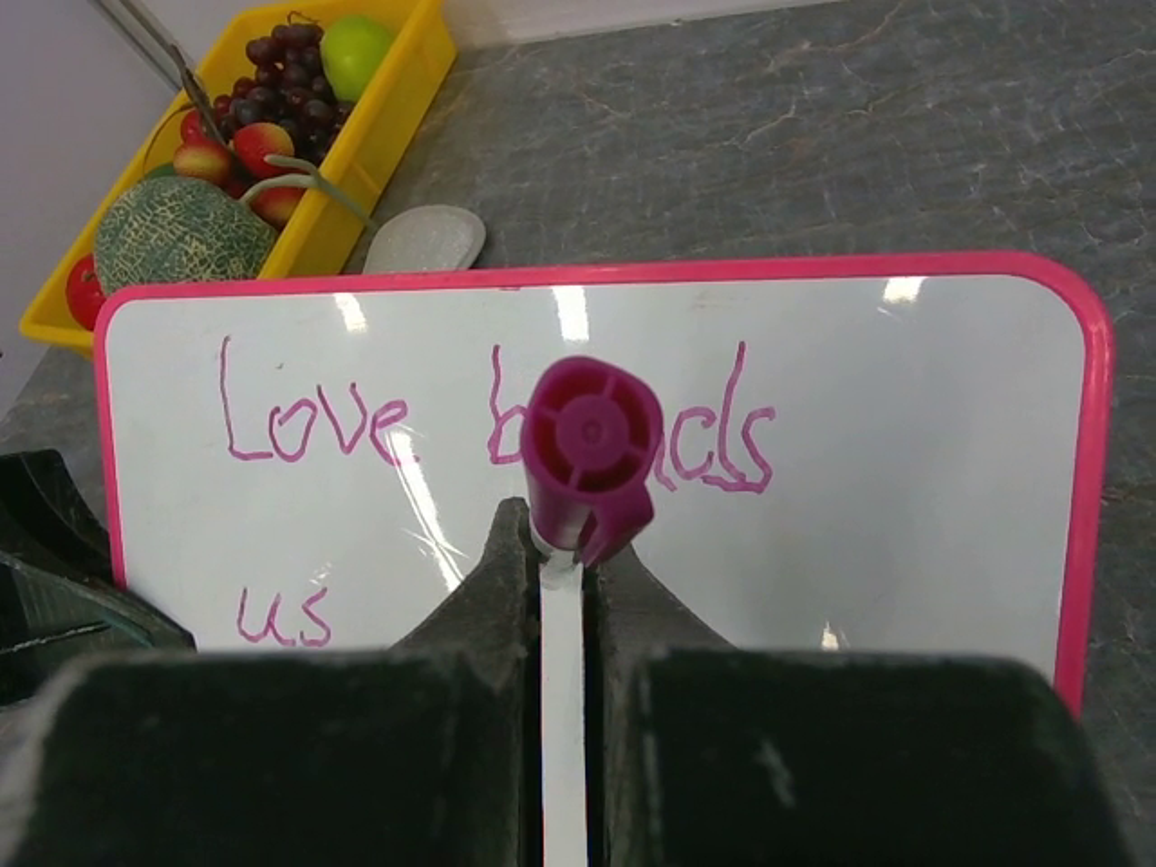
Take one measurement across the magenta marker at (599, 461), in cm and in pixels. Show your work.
True size: about 1.2 cm
Edge pixels: (522, 454), (650, 467)
Apparent size = sqrt((650 - 522)^2 + (467 - 454)^2) = 129 px
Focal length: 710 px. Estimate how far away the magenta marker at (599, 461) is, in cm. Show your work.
Distance from the camera = focal length * true size / apparent size = 710 * 1.2 / 129 = 6.6 cm
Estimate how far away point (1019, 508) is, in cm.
16.8
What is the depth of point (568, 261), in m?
0.460
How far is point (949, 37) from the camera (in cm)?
43.7
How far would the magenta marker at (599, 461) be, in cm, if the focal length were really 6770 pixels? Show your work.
Distance from the camera = focal length * true size / apparent size = 6770 * 1.2 / 129 = 63.0 cm
